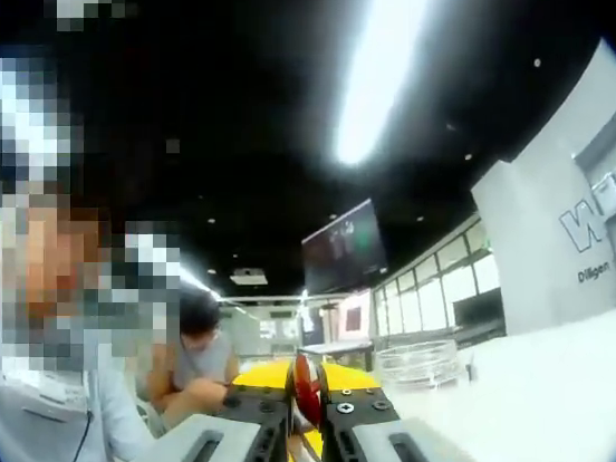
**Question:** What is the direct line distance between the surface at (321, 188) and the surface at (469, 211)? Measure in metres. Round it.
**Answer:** 2.5 metres.

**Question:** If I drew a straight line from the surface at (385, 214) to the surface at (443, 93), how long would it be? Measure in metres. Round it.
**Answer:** 2.0 metres.

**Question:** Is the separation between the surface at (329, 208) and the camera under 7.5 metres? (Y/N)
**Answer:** Y.

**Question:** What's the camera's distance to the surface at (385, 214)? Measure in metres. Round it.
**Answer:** 3.4 metres.

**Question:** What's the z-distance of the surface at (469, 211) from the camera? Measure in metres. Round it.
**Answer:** 3.2 metres.

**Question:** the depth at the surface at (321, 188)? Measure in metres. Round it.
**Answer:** 2.8 metres.

